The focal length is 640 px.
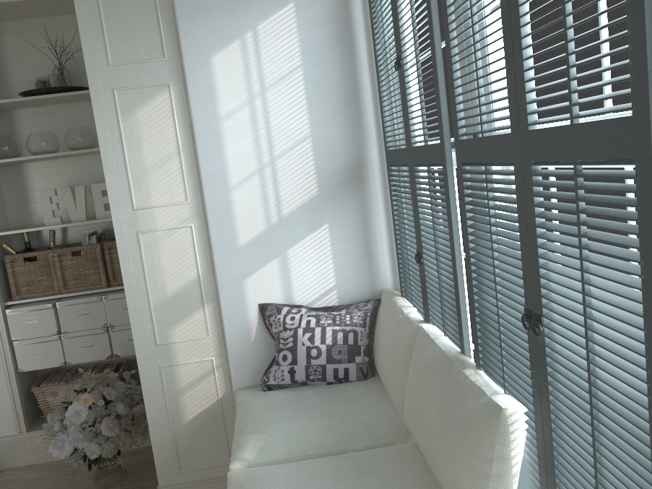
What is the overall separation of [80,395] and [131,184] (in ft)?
4.03

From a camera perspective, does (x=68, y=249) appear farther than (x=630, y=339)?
Yes

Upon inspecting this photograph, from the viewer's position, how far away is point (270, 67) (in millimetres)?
2721

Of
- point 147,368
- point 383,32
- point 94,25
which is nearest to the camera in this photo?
point 383,32

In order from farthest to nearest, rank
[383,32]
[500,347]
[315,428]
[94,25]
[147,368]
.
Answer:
[147,368], [94,25], [383,32], [315,428], [500,347]

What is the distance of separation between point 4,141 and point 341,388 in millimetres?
2491

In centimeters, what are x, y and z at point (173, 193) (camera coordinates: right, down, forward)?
(-66, -22, 278)

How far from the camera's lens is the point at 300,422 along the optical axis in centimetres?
230

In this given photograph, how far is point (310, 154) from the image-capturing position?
278 centimetres

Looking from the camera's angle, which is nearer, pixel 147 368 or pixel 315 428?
pixel 315 428

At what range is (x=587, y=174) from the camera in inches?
40.5

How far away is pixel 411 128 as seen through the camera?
216cm

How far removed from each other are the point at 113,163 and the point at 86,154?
4.27 ft

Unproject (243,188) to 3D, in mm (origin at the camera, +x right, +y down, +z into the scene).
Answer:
(-355, -243, 2770)

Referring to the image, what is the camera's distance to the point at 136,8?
8.78ft

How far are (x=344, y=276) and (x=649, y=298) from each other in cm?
200

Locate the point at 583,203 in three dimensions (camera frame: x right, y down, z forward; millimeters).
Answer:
(428, -68, 1065)

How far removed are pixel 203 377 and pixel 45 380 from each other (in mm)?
1692

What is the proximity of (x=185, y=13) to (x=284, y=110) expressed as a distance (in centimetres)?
56

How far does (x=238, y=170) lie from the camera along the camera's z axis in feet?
9.05

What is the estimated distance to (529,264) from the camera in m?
1.30

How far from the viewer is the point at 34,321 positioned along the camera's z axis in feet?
12.1

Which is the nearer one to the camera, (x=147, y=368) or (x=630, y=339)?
(x=630, y=339)
